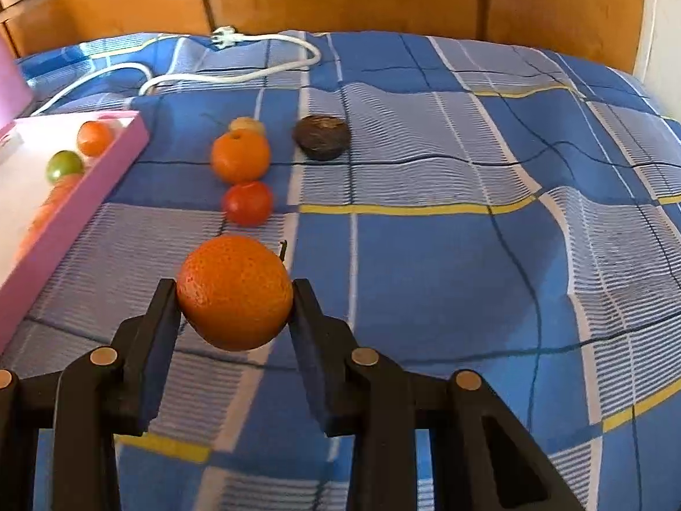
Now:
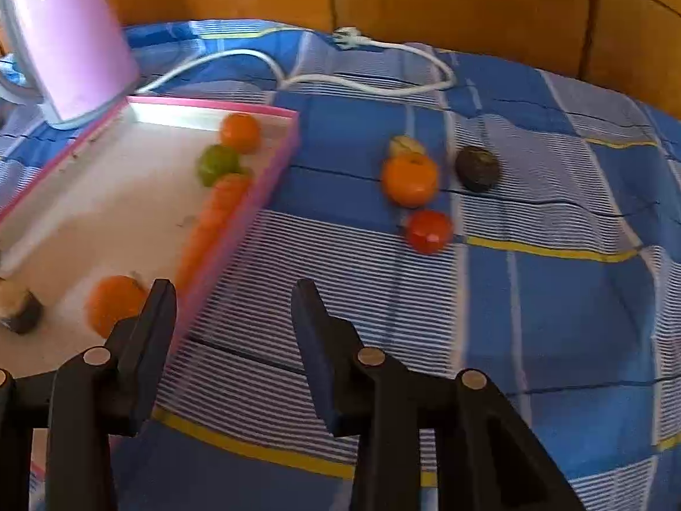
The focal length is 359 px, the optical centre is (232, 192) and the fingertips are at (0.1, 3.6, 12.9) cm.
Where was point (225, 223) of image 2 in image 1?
[51, 215]
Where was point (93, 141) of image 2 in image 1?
out of view
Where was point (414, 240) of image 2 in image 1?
[231, 214]
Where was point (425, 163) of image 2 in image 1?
[247, 137]
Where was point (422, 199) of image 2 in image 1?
[244, 172]
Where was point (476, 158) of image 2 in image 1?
[315, 125]
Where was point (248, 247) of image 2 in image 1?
[83, 237]
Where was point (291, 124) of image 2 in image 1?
[132, 123]
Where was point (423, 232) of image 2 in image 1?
[236, 204]
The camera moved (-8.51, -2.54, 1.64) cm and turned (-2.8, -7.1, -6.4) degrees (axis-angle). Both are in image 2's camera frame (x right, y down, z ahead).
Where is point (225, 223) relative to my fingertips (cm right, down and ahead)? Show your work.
Match in image 1: (51, 215)
Lens distortion: too large to triangulate
Depth by eye ≈ 20.7 cm
Right of the camera = (x - centre x) × depth / focal length = (225 - 232) × 20.7 / 359 = -0.4 cm
Down from the camera = (y - centre y) × depth / focal length = (223 - 192) × 20.7 / 359 = 1.8 cm
From the fingertips = (right, down, depth) - fingertips = (-0.4, 1.8, 20.7) - (0.1, 3.6, 12.9) = (-0.5, -1.8, 7.8) cm
Is that point where the fingertips would close? no
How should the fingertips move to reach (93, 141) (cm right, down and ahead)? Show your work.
Match in image 1: out of view, so can't triangulate
Depth by eye ≈ 33.0 cm
Right of the camera ≈ -13.6 cm
Down from the camera ≈ -5.0 cm
From the fingertips = (right, down, depth) - fingertips = (-13.6, -5.0, 33.0) - (0.1, 3.6, 12.9) = (-13.7, -8.6, 20.1) cm
Is that point where the fingertips would close? no
